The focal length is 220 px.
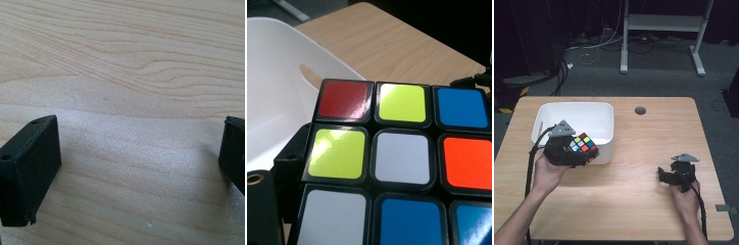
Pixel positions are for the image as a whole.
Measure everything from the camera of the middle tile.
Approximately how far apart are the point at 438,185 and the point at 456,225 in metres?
0.012

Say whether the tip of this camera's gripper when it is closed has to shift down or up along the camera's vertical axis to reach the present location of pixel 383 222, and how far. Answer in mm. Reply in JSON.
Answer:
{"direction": "down", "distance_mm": 20}

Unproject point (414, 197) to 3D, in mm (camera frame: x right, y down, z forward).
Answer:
(13, 22, 65)

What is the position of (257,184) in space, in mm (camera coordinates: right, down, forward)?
(-32, 18, 64)

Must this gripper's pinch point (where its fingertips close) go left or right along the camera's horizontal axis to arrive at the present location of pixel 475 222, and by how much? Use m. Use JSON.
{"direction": "right", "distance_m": 0.020}

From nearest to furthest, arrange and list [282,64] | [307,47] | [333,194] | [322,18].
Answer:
[333,194] < [307,47] < [282,64] < [322,18]

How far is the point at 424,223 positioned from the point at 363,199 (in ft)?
0.059

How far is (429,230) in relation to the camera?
6.0 cm

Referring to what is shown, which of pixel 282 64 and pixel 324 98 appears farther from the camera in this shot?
pixel 282 64

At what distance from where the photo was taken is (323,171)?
70 mm

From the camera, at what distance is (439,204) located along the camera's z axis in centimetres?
6.4

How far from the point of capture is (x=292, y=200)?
0.073 meters

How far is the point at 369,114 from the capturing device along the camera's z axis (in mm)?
81

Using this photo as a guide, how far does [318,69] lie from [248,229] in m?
0.205

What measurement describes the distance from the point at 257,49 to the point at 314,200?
241mm

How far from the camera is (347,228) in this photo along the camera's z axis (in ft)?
0.200

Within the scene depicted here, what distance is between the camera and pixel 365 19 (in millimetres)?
544

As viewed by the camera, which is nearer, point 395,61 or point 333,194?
point 333,194

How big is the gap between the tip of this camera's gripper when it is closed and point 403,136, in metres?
0.038

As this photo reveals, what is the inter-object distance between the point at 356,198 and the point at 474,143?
42mm

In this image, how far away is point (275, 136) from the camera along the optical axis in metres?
0.311

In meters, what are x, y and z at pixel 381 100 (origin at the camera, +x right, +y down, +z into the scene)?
(0.004, -0.008, 0.084)

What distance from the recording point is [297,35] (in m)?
0.225

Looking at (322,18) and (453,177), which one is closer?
(453,177)

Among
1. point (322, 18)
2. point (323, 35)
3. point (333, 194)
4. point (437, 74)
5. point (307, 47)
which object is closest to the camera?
point (333, 194)

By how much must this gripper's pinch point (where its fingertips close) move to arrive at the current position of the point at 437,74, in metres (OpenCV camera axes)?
(0.128, -0.106, 0.336)
